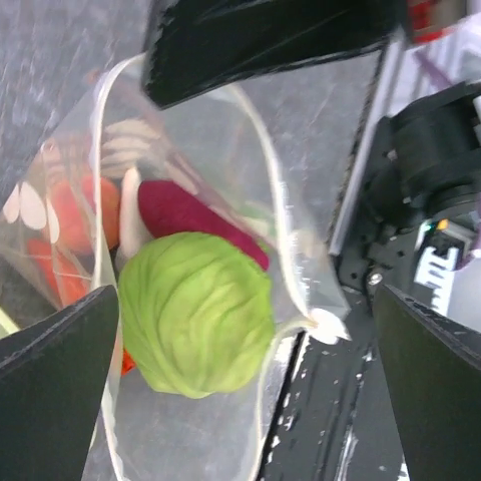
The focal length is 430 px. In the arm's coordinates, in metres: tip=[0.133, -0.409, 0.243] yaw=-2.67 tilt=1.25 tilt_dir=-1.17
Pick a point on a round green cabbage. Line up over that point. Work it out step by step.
Round green cabbage: at (193, 286)
Spot straight below the gripper: (220, 330)
Gap right in the image ~ -0.014 m
Gap up in the image ~ 0.021 m
Image right, in the arm's axes = (cos(yaw), sin(yaw)) = (cos(-2.67), sin(-2.67)) = (-0.891, -0.454)
Image up, in the arm's axes = (-sin(yaw), cos(yaw)) = (0.454, -0.891)
Move = gap right * image right + gap up * image up = -0.014 * (-0.891, -0.454) + 0.021 * (0.454, -0.891) = (0.022, -0.012) m
New position = tip + move = (0.133, -0.409) + (0.022, -0.012) = (0.155, -0.421) m
Distance to move = sqrt(0.022**2 + (-0.012)**2) = 0.025 m
Lined up before the move (within 0.02 m)? 0.025 >= 0.02, so no
